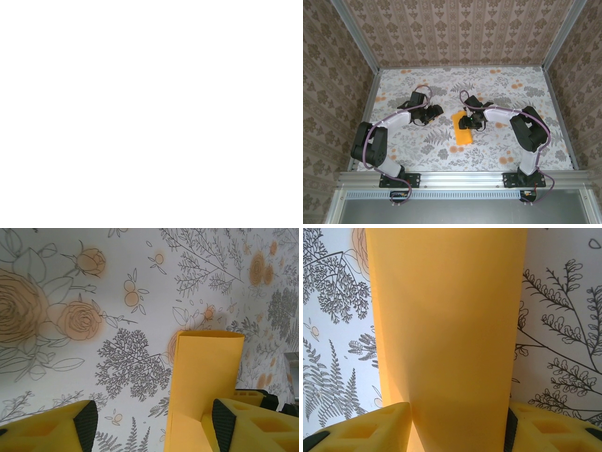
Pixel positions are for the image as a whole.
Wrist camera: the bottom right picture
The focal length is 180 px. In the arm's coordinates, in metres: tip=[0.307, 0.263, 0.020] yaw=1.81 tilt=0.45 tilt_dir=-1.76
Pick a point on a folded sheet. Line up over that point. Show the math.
Folded sheet: at (447, 321)
Spot straight below the gripper: (456, 409)
Error right in the image ≈ 0.000 m
Error up in the image ≈ 0.045 m
Image right, in the arm's axes = (cos(yaw), sin(yaw)) = (cos(1.81), sin(1.81)) = (-0.237, 0.972)
Image up, in the arm's axes = (-sin(yaw), cos(yaw)) = (-0.972, -0.237)
Move = error right × image right + error up × image up = 0.000 × (-0.237, 0.972) + 0.045 × (-0.972, -0.237) = (-0.044, -0.011) m
Goal = tip + move = (0.307, 0.263) + (-0.044, -0.011) = (0.263, 0.252) m
Length of the move = √((-0.044)² + (-0.011)²) = 0.045 m
Lined up before moving (within 0.02 m)? 0.045 ≥ 0.02, so no
